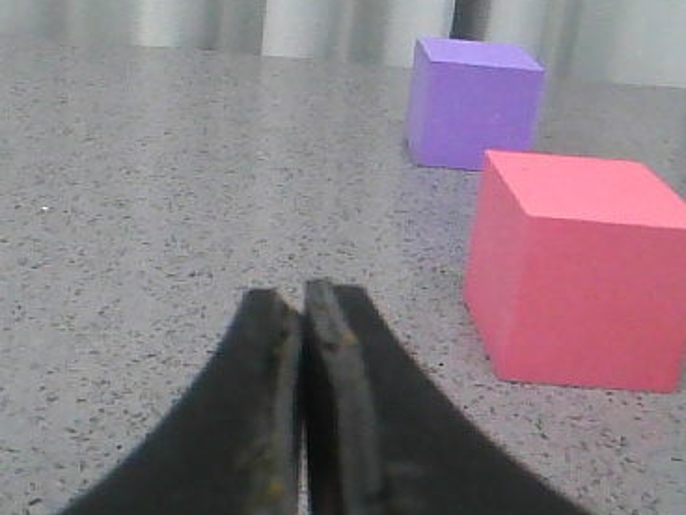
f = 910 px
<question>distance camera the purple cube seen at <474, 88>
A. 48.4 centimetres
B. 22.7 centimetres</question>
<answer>A. 48.4 centimetres</answer>
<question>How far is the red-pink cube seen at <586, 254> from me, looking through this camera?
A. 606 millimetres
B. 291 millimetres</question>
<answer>B. 291 millimetres</answer>
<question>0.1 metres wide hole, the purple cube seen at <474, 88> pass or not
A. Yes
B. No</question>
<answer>A. Yes</answer>
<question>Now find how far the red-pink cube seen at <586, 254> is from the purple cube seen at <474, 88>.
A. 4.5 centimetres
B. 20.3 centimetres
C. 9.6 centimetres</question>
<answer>B. 20.3 centimetres</answer>
